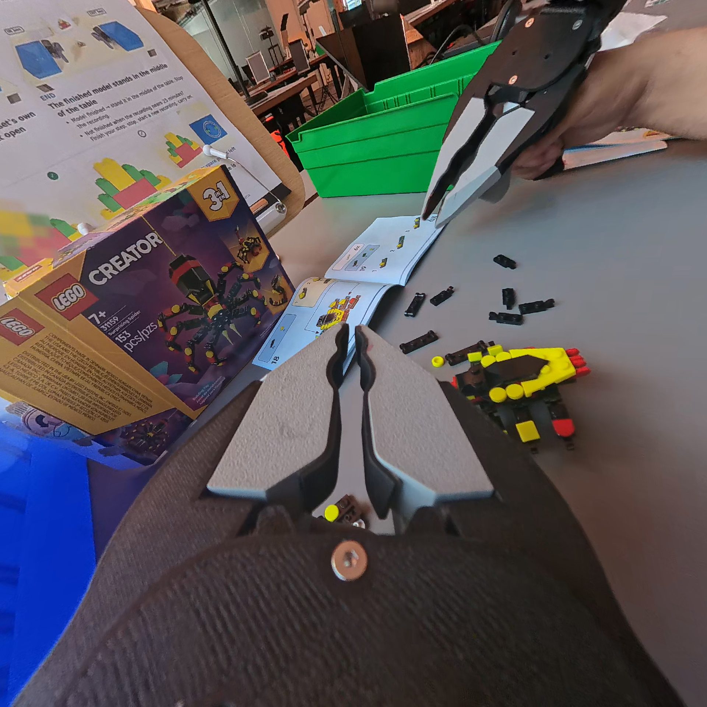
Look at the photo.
The spot at pixel <187, 414> lies at roughly 0.25 m from the camera.
The scene depth at the spot at pixel <581, 339> is 0.19 m.
As the crow flies, the spot at pixel <253, 20> to the spot at pixel <187, 414> is 7.26 m.
From the lens, the spot at pixel <466, 147> is about 0.26 m away.
Depth-wise, of the spot at pixel <185, 229> and the spot at pixel <356, 333>, the nearer is the spot at pixel <356, 333>.
The scene depth at the spot at pixel <681, 122> is 0.24 m.
